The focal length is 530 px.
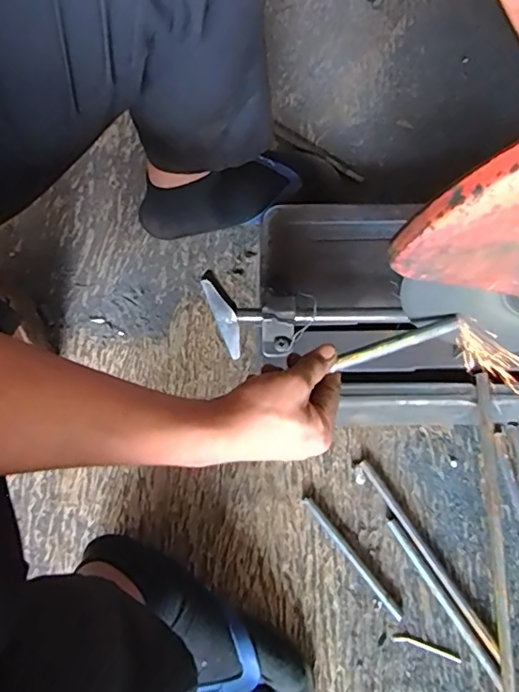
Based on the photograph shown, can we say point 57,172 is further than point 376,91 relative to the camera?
No

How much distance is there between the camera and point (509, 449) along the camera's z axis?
0.607 metres

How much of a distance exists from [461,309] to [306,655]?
1.266 ft

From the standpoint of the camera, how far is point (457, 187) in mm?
265

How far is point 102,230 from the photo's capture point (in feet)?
2.345

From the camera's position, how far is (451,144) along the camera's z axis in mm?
740

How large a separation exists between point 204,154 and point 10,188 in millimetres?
200

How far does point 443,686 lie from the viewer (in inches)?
21.00

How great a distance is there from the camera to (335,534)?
579 mm

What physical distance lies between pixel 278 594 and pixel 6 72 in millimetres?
529

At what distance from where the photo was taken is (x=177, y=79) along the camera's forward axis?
1.282ft

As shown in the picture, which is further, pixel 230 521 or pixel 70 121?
pixel 230 521

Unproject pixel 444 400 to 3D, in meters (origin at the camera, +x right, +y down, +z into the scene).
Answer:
(0.197, 0.058, 0.562)

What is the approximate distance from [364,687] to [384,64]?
81.6 cm

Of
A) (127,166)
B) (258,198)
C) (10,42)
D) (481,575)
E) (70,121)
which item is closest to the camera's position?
(10,42)

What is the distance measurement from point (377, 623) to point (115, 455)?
0.390 meters

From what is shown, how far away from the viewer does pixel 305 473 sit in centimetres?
60.8

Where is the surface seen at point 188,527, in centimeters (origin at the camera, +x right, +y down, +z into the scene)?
(-7.9, 20.3, 58.9)

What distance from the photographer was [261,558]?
57.7 cm

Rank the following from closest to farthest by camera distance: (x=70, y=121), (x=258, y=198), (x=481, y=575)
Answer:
1. (x=70, y=121)
2. (x=481, y=575)
3. (x=258, y=198)

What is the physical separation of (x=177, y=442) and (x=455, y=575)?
0.401 meters

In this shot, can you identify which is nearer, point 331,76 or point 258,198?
point 258,198

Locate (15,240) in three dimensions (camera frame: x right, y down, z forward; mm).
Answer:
(-325, -141, 705)
